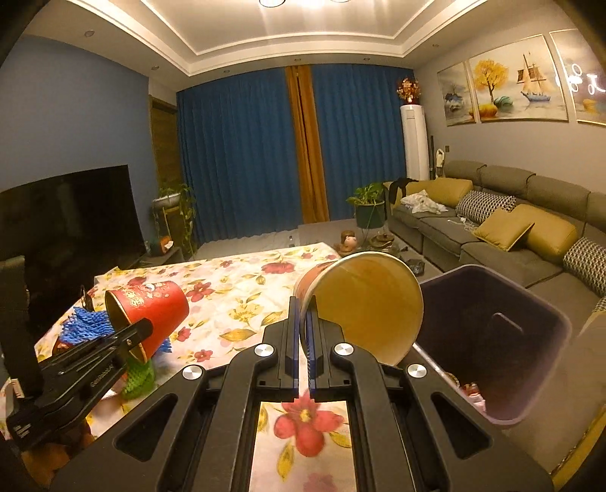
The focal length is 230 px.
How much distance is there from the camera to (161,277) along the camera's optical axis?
0.540 metres

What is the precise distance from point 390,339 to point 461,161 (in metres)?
2.816

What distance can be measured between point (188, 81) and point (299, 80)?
4.926 ft

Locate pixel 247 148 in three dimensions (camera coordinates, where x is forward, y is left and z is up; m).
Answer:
(2.819, 0.716, 1.290)

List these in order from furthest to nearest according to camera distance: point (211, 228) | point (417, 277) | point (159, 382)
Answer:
1. point (211, 228)
2. point (417, 277)
3. point (159, 382)

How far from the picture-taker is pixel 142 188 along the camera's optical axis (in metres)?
1.856

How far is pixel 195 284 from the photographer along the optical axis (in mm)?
483

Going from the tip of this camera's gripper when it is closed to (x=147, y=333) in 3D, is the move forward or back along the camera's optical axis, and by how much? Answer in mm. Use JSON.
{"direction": "forward", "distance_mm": 41}

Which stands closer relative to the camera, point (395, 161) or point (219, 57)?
point (219, 57)

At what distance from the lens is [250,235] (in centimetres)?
319.3

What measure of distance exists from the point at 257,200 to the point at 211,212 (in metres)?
0.684

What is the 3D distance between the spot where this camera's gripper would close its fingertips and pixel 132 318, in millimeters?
163

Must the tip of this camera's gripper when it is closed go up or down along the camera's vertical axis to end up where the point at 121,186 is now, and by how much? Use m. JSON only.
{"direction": "up", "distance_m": 0.507}

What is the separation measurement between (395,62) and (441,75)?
0.701 metres

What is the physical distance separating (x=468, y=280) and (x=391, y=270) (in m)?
0.278

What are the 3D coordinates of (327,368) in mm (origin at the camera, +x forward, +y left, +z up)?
(72, -9, -41)

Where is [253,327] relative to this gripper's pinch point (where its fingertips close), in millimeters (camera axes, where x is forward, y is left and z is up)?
(201, 73, -83)

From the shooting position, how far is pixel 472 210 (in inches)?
63.34

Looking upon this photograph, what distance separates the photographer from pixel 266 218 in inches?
123.33

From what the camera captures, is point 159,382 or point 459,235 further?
point 459,235

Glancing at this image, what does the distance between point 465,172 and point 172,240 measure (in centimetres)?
307.2

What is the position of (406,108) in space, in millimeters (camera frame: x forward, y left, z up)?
(2479, -1389, 1837)

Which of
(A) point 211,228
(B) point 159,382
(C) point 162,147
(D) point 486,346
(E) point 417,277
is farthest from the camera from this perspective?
(A) point 211,228

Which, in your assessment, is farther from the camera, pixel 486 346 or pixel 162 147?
pixel 162 147

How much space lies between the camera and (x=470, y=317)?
301 mm

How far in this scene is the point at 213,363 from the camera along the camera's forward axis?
26.1 cm

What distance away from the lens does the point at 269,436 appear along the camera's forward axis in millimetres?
164
